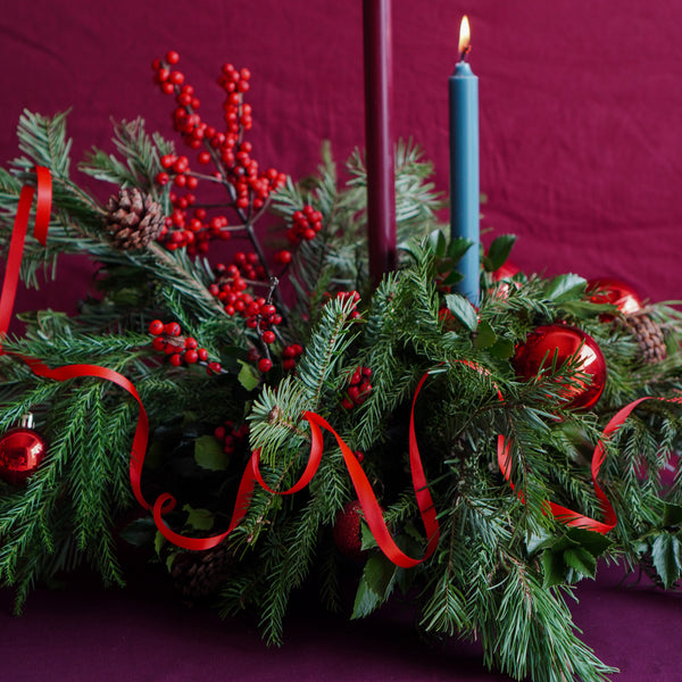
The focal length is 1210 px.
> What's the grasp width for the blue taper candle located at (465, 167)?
0.019 meters
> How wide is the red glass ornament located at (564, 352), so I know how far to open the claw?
0.067 meters
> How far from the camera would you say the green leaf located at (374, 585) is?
0.839 meters
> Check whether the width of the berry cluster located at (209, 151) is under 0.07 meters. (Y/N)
N
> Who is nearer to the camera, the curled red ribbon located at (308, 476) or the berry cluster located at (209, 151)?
the curled red ribbon
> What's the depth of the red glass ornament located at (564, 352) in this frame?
0.899 meters
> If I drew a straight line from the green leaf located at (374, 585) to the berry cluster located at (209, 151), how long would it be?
0.421 meters
